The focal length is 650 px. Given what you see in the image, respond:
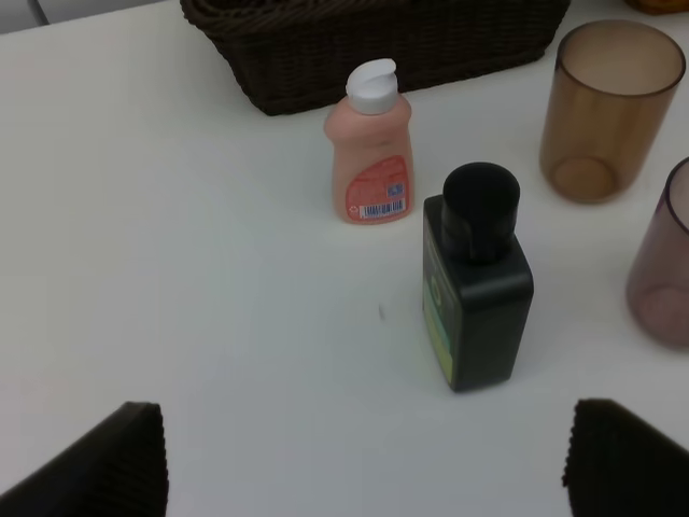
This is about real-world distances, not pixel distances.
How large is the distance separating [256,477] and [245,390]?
0.052m

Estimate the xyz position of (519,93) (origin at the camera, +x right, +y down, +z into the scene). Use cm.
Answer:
(13.8, -12.9, 52.1)

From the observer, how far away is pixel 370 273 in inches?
16.96

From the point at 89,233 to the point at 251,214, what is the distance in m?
0.114

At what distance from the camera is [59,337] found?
41.6 cm

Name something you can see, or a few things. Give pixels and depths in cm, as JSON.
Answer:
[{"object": "dark green pump bottle", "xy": [475, 292], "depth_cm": 28.6}]

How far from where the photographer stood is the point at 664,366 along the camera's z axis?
37.9cm

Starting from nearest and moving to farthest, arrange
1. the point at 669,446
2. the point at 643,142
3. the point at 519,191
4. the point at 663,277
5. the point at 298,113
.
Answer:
the point at 669,446
the point at 519,191
the point at 663,277
the point at 643,142
the point at 298,113

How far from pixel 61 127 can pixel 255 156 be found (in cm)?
16.3

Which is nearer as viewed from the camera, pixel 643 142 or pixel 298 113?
pixel 643 142

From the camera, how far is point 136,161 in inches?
19.76

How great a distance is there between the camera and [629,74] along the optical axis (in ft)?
1.337

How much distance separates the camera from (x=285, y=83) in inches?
19.32

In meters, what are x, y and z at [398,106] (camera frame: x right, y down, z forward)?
(0.032, -0.087, 0.381)

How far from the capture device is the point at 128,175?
49.4 centimetres

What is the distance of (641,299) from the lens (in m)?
0.369

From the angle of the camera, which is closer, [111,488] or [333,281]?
[111,488]

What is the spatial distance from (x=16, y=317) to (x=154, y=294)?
88 millimetres
